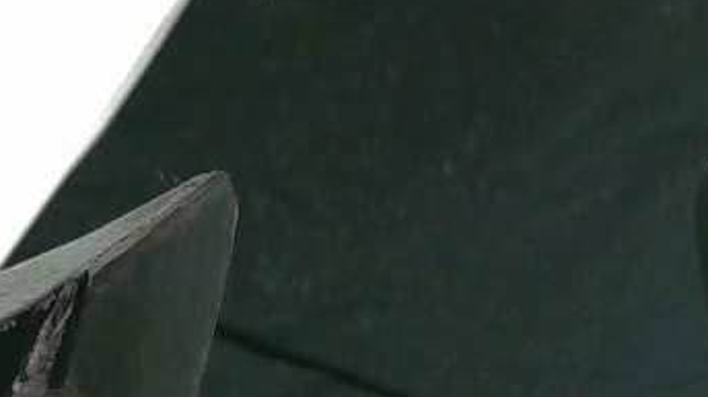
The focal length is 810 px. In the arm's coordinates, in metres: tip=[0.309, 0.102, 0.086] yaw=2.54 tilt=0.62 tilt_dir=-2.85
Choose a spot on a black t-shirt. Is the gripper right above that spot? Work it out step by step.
Black t-shirt: at (579, 110)
Where the gripper would land: (343, 56)
Gap right in the picture ~ 0.076 m
Gap up in the picture ~ -0.031 m
Picture right, in the arm's axes = (cos(yaw), sin(yaw)) = (cos(2.54), sin(2.54)) = (-0.824, 0.566)
Picture up, in the arm's axes = (-sin(yaw), cos(yaw)) = (-0.566, -0.824)
Move = gap right * picture right + gap up * picture up = 0.076 * (-0.824, 0.566) + (-0.031) * (-0.566, -0.824) = (-0.045, 0.069) m
Target = tip + move = (0.309, 0.102) + (-0.045, 0.069) = (0.264, 0.171) m
Length of the move = sqrt((-0.045)**2 + 0.069**2) = 0.082 m
Lined up (within 0.02 m)? 0.082 >= 0.02, so no
